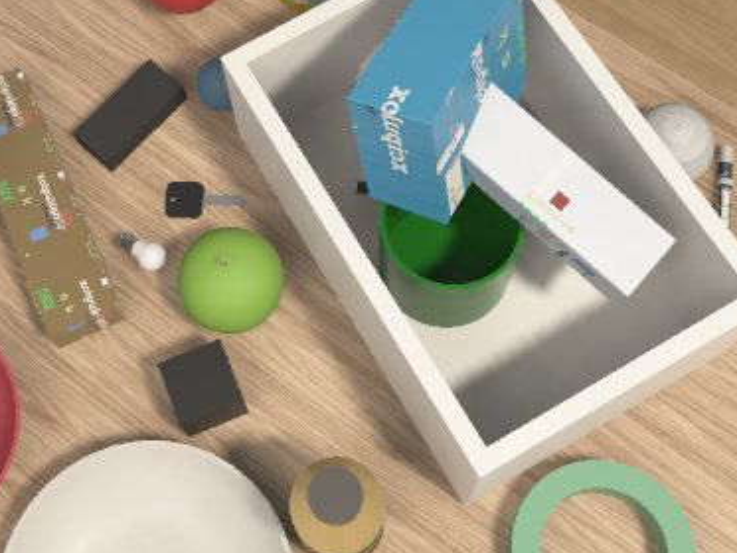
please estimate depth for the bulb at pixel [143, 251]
843 mm
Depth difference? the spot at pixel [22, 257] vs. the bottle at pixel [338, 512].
147 mm
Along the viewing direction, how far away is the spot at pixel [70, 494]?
790 mm
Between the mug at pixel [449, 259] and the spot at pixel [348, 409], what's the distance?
122 mm
